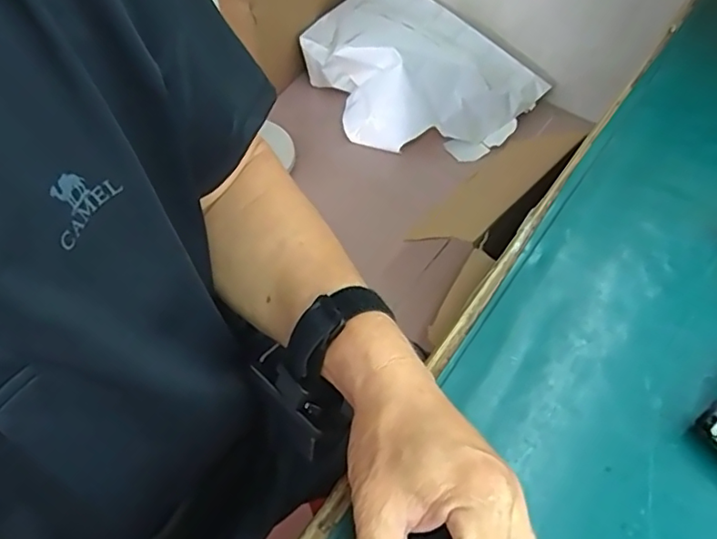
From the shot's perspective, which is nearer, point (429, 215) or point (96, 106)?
point (96, 106)

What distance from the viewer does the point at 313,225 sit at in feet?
1.23

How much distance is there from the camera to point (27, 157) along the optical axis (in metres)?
0.21

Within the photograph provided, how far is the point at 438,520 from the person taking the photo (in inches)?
10.30

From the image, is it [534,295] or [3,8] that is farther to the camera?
[534,295]

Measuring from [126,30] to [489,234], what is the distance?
847mm

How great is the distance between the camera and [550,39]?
5.060ft

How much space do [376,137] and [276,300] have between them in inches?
50.16

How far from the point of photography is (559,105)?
1647 millimetres

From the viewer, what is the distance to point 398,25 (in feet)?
5.12

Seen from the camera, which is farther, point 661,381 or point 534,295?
point 534,295

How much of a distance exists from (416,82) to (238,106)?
1.24 metres

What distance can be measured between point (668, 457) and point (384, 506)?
0.621 ft

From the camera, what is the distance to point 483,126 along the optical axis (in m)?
1.55

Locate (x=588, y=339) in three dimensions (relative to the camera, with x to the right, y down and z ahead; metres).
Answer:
(0.154, 0.047, 0.382)

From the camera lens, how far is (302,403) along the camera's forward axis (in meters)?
0.34

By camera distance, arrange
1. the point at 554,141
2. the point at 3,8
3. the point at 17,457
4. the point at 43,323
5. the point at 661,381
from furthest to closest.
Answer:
the point at 554,141, the point at 661,381, the point at 17,457, the point at 43,323, the point at 3,8

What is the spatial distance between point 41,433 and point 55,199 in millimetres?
108

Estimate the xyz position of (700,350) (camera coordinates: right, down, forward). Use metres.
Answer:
(0.229, 0.054, 0.385)

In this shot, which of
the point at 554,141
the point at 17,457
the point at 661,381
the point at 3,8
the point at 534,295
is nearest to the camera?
the point at 3,8

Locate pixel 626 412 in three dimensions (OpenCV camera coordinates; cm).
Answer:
(16.6, 8.9, 35.4)

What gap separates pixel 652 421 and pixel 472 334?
4.70 inches

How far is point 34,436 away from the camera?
0.815 ft
